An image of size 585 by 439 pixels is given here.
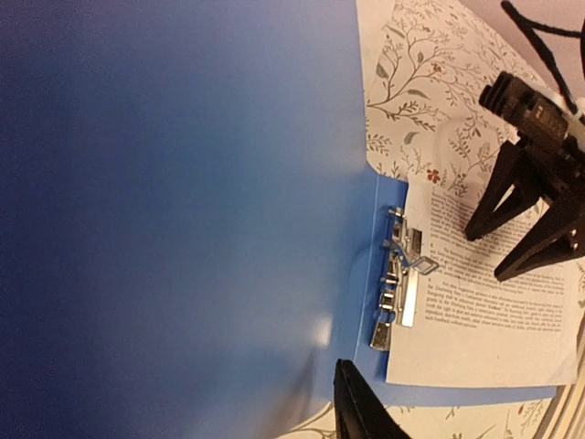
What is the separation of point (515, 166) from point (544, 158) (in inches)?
1.00

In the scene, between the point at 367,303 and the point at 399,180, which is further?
the point at 399,180

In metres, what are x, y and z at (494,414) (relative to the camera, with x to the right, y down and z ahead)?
(0.158, 0.154, 0.170)

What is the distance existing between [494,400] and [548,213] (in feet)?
0.476

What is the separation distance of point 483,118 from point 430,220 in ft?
0.580

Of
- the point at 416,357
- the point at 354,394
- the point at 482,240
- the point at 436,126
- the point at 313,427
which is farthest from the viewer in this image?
the point at 436,126

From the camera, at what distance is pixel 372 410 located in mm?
63

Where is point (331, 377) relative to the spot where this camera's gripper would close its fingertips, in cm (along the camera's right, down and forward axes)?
(2.4, 4.3, 7.1)

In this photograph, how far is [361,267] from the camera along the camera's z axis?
0.191 meters

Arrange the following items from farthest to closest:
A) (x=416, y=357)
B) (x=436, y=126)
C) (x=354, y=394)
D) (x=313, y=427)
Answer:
(x=436, y=126)
(x=416, y=357)
(x=313, y=427)
(x=354, y=394)

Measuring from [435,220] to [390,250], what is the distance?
52 millimetres

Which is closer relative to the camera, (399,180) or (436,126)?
(399,180)

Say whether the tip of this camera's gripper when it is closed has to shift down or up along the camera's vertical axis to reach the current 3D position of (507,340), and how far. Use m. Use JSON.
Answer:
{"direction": "down", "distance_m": 0.049}

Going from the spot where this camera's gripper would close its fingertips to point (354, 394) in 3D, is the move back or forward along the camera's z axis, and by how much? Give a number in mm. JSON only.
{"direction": "back", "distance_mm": 23}

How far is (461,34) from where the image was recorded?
37.3 centimetres

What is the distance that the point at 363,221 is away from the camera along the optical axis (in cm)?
19.9

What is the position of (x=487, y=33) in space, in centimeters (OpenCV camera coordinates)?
(35.2, -32.3, 41.2)

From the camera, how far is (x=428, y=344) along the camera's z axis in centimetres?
18.1

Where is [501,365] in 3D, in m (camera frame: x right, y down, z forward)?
(0.166, 0.118, 0.186)

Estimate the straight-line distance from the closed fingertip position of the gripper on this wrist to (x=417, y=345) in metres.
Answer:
0.124

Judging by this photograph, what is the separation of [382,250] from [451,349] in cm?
8.8

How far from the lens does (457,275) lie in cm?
20.6

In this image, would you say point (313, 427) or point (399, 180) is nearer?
point (313, 427)

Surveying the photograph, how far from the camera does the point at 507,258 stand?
175mm

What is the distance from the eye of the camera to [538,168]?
6.79 inches

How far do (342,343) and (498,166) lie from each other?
6.55 inches

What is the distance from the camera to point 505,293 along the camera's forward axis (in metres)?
0.211
